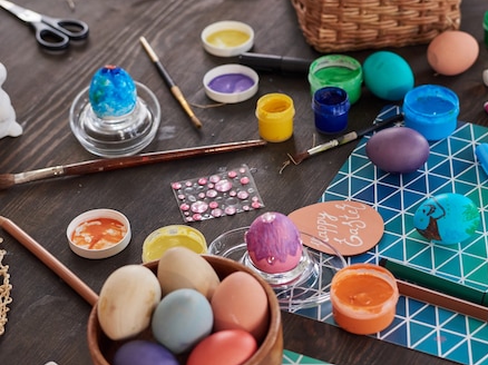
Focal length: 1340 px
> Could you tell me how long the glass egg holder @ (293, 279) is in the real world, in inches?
4.3 inches
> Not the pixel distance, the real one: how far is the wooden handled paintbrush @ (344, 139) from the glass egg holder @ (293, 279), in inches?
7.5 inches
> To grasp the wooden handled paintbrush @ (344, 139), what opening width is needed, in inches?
0.3 inches
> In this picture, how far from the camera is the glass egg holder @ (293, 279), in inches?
45.4 inches
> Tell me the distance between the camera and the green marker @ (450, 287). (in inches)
44.9 inches
